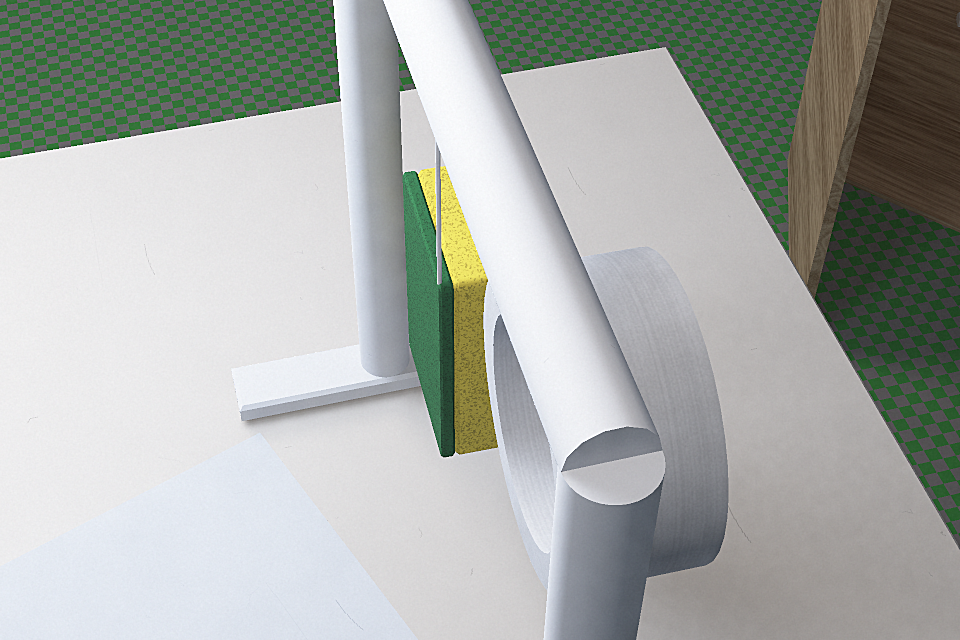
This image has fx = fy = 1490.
Need depth of the point at 395,349 from the camera.
[A] 76.8 centimetres
[B] 16.3 centimetres
[C] 35.4 centimetres
[A]

Report the depth value at the point at 421,19.
[A] 46.6 centimetres
[B] 70.6 centimetres
[A]

Is the point at 612,582 farther from the camera than the point at 337,367, or is it the other way around?
[A] the point at 612,582
[B] the point at 337,367
[B]

Distance of the point at 369,309 from the lens?
[A] 74.5 centimetres
[B] 34.6 centimetres
[A]

What distance is there between the point at 421,19 and the point at 561,35?
[A] 100.0 centimetres
[B] 210.2 centimetres
[B]

